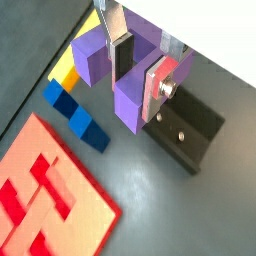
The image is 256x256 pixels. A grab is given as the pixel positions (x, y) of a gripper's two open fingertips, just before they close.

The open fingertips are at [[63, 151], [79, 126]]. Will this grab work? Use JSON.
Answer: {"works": false, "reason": "finger_hits_object"}

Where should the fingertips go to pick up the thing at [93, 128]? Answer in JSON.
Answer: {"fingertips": [[76, 137], [93, 113]]}

